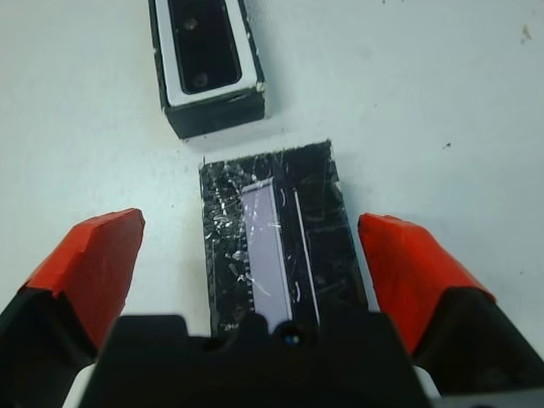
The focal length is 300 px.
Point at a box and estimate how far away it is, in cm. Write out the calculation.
Pixel: (284, 230)
Edges: (206, 256), (349, 229)
Apparent size = √((349 − 206)² + (256 − 229)²) = 146 px
True size ≈ 5.5 cm
Distance = focal length × true size ÷ apparent size = 300 × 5.5 ÷ 146 = 11.3 cm
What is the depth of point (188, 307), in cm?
13.6
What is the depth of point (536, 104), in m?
0.131
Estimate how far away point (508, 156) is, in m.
0.127
